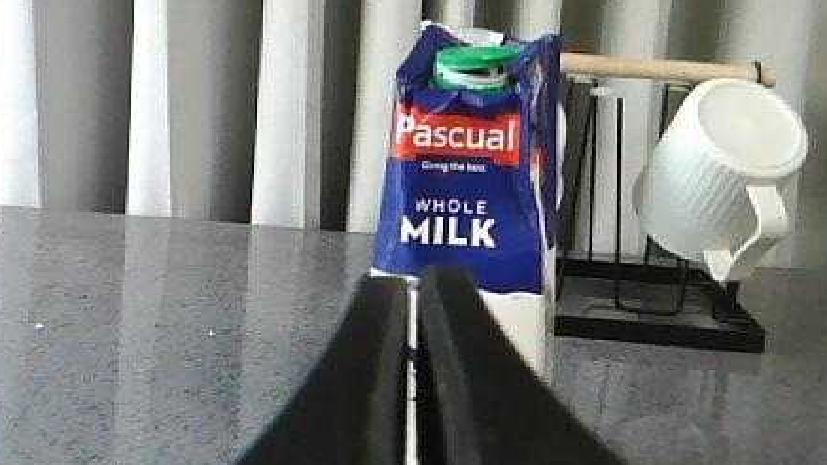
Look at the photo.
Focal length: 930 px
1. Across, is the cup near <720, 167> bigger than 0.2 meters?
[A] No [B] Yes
A
